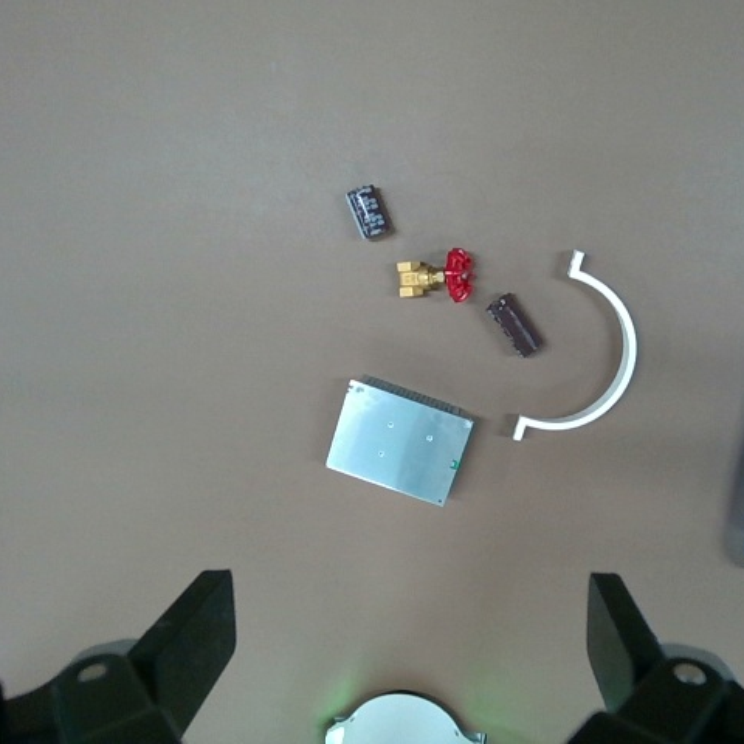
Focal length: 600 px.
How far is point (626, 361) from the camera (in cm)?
59.5
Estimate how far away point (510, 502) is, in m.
0.657
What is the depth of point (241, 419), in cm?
66.0
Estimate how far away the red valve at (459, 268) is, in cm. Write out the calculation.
Real size ≈ 5.0 cm
Edges: (459, 248), (459, 301)
Size in the image = 301 - 248 = 53 px
Distance from the camera = focal length * real size / size in the image = 600 * 5.0 / 53 = 56.6 cm
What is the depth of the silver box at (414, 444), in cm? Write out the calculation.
Real size ≈ 12.9 cm
Edges: (340, 419), (460, 460)
Size in the image = sqrt((460 - 340)^2 + (460 - 419)^2) = 127 px
Distance from the camera = focal length * real size / size in the image = 600 * 12.9 / 127 = 60.9 cm
